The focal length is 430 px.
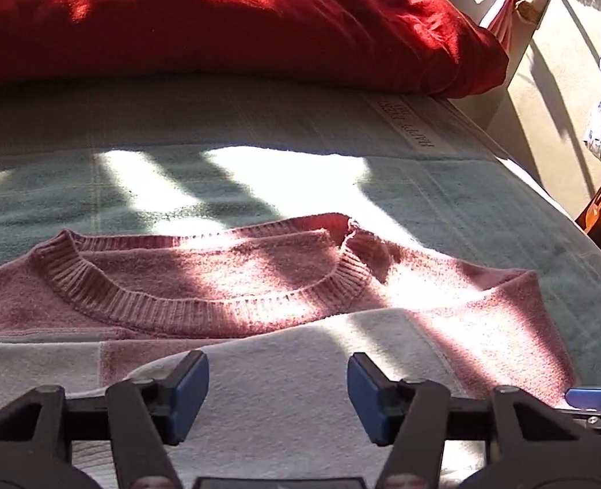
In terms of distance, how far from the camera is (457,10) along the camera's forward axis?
0.677 metres

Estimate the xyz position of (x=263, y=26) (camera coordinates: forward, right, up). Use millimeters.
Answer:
(461, -41, 258)

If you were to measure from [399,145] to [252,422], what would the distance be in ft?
1.318

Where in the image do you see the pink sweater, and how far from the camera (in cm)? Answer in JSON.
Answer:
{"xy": [191, 286], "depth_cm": 24.8}

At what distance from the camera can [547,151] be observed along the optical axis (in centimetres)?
144.8

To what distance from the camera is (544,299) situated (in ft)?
1.174

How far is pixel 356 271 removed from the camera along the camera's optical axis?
0.292 meters

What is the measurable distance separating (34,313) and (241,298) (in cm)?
12.0

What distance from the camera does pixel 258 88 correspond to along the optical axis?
0.498 m

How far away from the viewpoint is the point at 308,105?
503 mm

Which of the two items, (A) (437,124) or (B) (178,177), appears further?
(A) (437,124)

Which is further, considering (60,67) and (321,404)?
(60,67)

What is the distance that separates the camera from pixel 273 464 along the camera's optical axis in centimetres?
16.8

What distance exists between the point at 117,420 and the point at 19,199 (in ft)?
0.879

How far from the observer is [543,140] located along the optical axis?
1.462 metres

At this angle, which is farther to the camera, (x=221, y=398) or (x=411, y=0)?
(x=411, y=0)

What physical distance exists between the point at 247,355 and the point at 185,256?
0.084m

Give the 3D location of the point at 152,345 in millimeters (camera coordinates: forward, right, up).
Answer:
(203, -75, -51)
